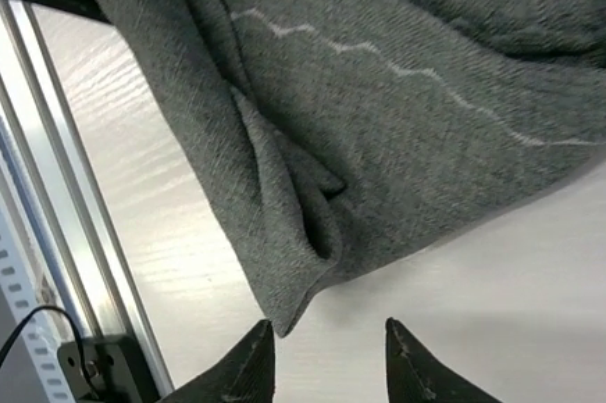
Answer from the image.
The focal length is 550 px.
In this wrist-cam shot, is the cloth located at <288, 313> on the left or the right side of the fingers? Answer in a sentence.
The lateral correction needed for the cloth located at <288, 313> is to the left.
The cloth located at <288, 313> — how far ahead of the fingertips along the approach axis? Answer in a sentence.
Depth-wise, along the approach, the cloth located at <288, 313> lies in front of the fingers by 1.0 inches.
